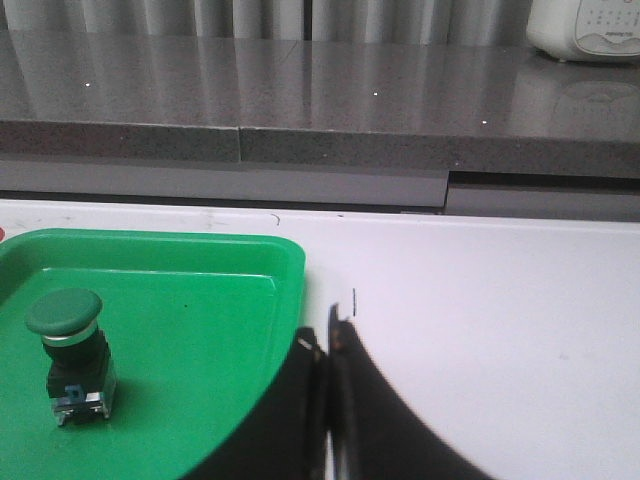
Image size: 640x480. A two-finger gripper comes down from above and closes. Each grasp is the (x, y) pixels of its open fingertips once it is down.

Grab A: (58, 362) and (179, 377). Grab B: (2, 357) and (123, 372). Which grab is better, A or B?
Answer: B

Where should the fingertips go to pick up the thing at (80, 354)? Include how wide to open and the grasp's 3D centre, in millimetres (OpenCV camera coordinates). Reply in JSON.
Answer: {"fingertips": [[23, 349], [125, 349]], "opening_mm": 57, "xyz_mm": [-137, 69, 281]}

